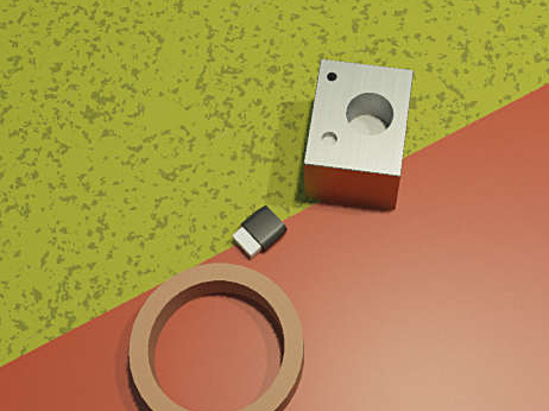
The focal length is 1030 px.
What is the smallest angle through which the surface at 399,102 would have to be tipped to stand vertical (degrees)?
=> 89 deg
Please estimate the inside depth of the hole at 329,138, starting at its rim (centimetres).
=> 0.6 centimetres
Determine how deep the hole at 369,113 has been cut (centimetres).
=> 2.9 centimetres
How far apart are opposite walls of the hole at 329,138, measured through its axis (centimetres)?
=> 0.9 centimetres
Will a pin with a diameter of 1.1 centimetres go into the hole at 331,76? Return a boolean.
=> False
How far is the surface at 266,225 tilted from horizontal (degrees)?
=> 1 deg
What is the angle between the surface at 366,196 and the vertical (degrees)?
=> 0 deg
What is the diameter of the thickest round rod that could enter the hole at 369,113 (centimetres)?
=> 2.8 centimetres
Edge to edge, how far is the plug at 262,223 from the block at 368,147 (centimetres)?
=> 2.3 centimetres
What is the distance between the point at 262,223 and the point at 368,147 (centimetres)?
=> 8.1 centimetres
